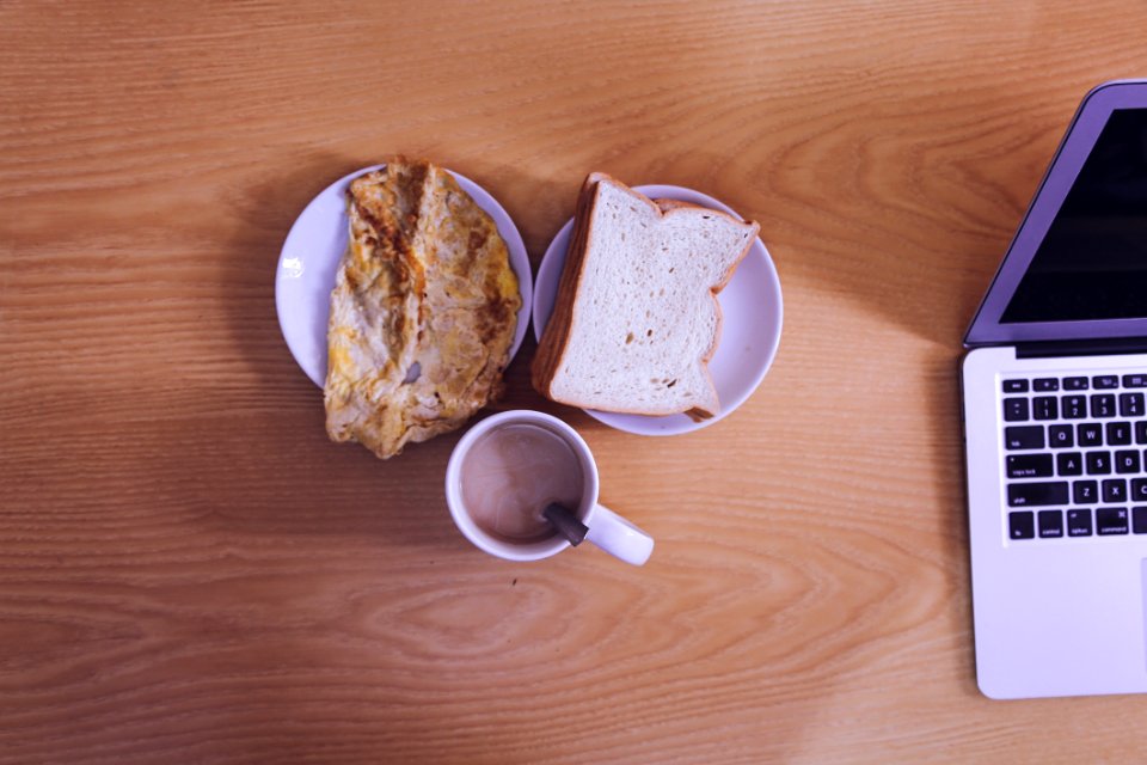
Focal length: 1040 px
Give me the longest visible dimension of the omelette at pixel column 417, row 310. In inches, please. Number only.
7.2
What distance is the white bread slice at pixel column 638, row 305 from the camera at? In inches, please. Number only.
26.3
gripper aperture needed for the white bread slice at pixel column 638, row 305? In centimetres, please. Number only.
10.4
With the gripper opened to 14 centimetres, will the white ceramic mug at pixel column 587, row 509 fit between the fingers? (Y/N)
Y
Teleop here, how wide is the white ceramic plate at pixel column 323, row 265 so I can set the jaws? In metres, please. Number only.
0.158
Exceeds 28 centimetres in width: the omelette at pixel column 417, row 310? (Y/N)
N
